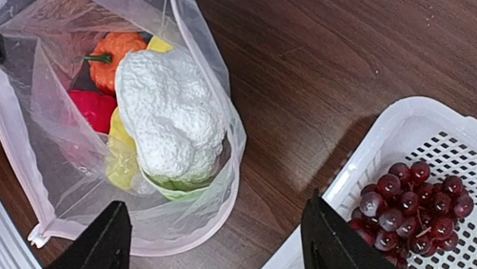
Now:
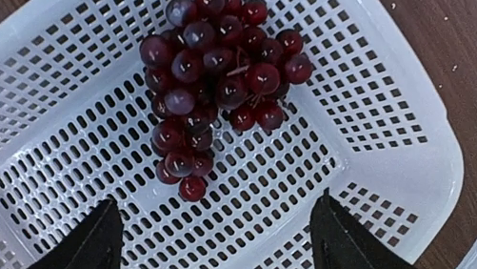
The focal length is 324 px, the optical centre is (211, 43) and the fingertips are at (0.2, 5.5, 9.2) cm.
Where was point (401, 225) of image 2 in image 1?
out of view
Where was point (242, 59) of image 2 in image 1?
[422, 216]
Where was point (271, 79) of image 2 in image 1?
[448, 227]
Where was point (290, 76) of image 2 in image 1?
[460, 215]
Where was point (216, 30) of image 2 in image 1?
[401, 209]
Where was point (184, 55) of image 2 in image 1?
[382, 234]
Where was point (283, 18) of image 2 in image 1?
[442, 167]
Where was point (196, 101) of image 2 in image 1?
[396, 256]
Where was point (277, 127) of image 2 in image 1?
[455, 244]
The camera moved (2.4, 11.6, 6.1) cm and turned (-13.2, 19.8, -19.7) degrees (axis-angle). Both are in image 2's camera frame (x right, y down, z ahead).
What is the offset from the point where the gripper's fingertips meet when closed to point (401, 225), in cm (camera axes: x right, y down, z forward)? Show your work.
Same point in image 1: out of view, so can't triangulate
Depth by eye ≈ 17.2 cm
Right of the camera ≈ 13.1 cm
Down from the camera ≈ 12.6 cm
From the fingertips = (right, down, depth) - fingertips = (13.1, 12.6, 17.2) - (0.2, 5.5, 9.2) = (12.9, 7.1, 8.0) cm
Would the fingertips close on that exact spot? no
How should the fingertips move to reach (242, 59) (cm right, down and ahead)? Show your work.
Same point in image 1: (422, 216)
Lens distortion: too large to triangulate
Depth by eye ≈ 21.4 cm
Right of the camera = (x - centre x) × depth / focal length = (242 - 211) × 21.4 / 324 = 2.0 cm
Down from the camera = (y - centre y) × depth / focal length = (59 - 43) × 21.4 / 324 = 1.1 cm
From the fingertips = (right, down, depth) - fingertips = (2.0, 1.1, 21.4) - (0.2, 5.5, 9.2) = (1.8, -4.4, 12.2) cm
Would the fingertips close on that exact spot? no
